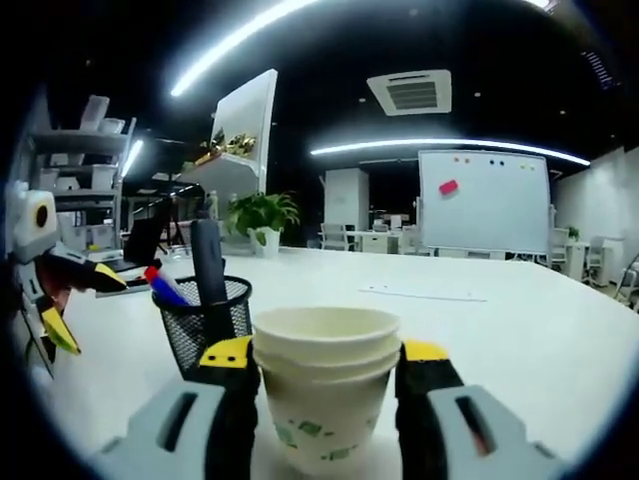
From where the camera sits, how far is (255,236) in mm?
935

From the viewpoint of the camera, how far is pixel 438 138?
3.18m

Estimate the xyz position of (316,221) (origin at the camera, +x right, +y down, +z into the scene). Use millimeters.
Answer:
(-338, -523, 5804)

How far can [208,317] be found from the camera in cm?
11.6

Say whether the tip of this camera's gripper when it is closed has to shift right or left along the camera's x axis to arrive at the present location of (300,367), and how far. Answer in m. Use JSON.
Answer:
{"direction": "left", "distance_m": 0.022}

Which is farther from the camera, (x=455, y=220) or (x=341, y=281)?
(x=455, y=220)

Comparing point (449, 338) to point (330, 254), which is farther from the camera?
point (330, 254)

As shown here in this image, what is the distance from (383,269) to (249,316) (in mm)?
593

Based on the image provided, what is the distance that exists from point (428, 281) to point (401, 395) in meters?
0.52

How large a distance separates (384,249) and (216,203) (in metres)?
2.52

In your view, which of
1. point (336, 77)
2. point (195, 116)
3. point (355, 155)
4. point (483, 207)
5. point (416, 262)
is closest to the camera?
point (416, 262)

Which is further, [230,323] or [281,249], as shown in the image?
[281,249]

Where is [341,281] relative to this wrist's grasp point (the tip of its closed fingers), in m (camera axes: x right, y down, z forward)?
(0.025, 0.054, 0.429)

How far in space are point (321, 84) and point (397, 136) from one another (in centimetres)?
193.5

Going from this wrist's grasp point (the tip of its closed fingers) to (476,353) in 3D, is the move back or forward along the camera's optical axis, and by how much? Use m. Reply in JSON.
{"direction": "forward", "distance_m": 0.053}

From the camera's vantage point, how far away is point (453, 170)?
1.04m

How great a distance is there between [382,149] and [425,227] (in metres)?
4.16

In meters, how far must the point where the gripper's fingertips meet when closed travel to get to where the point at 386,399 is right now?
0.09

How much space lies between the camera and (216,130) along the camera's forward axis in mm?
1489

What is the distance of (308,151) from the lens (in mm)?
4530

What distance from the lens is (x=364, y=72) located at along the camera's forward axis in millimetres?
1884

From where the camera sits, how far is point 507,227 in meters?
0.88

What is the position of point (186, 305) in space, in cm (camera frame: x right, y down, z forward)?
(-9.2, 4.2, 10.9)

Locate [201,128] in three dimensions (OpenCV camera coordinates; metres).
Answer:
(-2.358, -2.076, 2.982)

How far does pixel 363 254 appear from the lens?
1.06 meters

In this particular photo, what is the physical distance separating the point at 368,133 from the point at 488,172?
307.0 cm

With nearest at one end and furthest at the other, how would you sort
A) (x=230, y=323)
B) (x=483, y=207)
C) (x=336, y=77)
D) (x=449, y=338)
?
(x=230, y=323) → (x=449, y=338) → (x=483, y=207) → (x=336, y=77)
